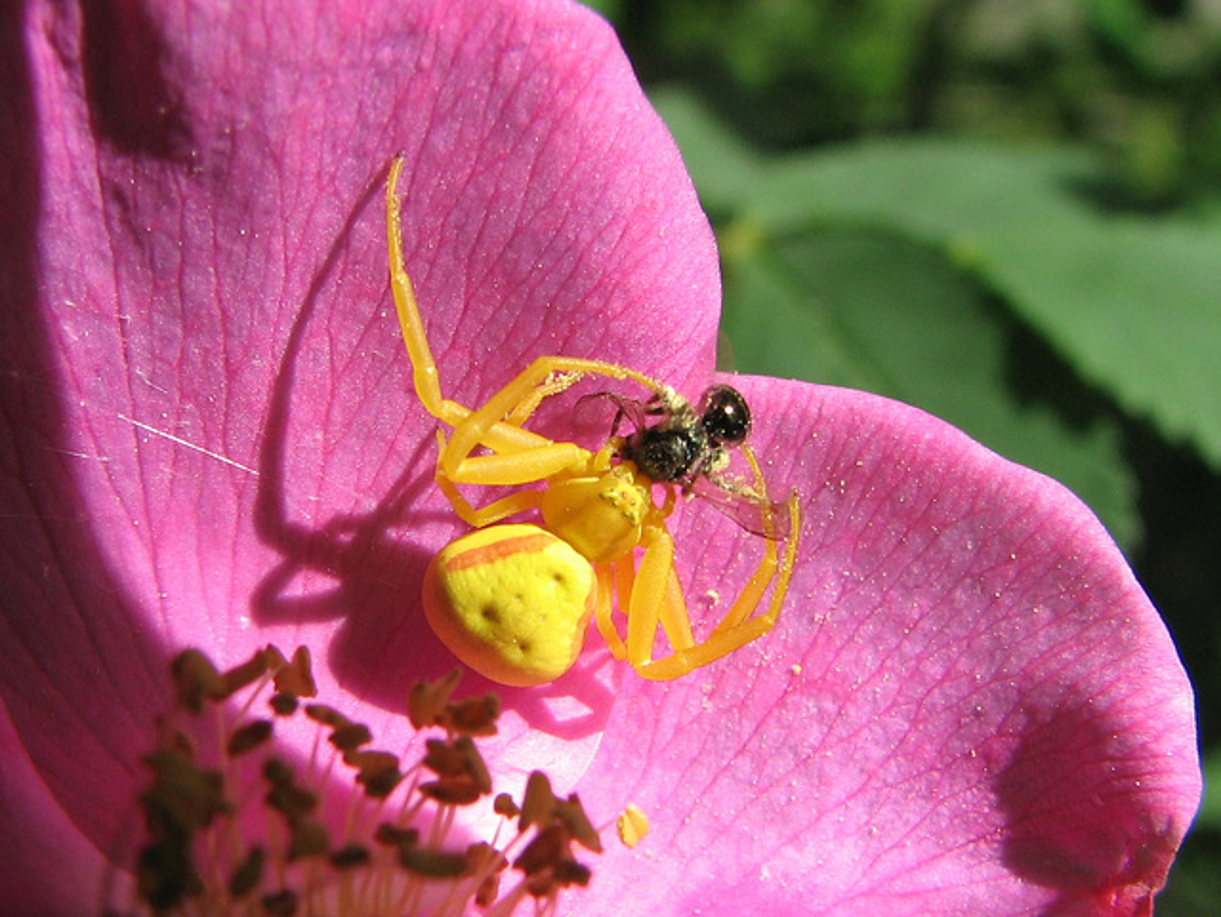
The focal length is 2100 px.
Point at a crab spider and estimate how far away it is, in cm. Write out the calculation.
Pixel: (580, 519)
Endpoints: (386, 222), (722, 656)
Span in pixels = sqrt((722 - 386)^2 + (656 - 222)^2) = 549 px
Actual span: about 1.8 cm
Depth = focal length * actual span / span in pixels = 2100 * 1.8 / 549 = 6.9 cm
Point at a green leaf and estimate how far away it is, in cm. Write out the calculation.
Pixel: (910, 349)
Endpoints: (727, 246), (1132, 479)
Span in pixels = sqrt((1132 - 727)^2 + (479 - 246)^2) = 467 px
Actual span: about 2.3 cm
Depth = focal length * actual span / span in pixels = 2100 * 2.3 / 467 = 10.3 cm
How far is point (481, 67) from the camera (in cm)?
6.4
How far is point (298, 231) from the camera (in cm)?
6.5
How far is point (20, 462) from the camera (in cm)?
6.4
